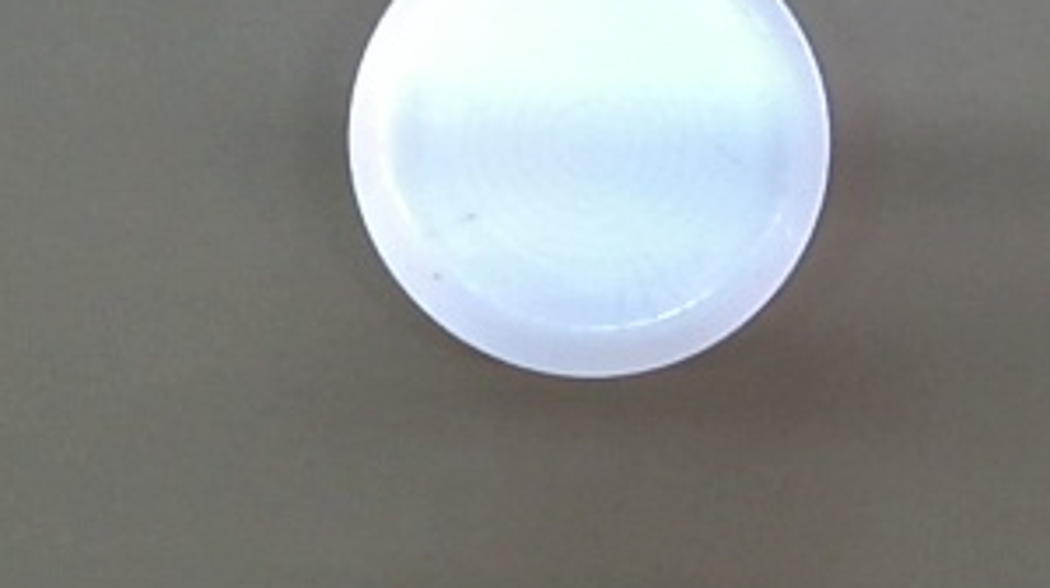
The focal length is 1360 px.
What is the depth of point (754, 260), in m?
0.538
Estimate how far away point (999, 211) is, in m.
0.544
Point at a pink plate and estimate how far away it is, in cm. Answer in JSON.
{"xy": [586, 138], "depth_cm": 53.3}
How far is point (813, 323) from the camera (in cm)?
55.3
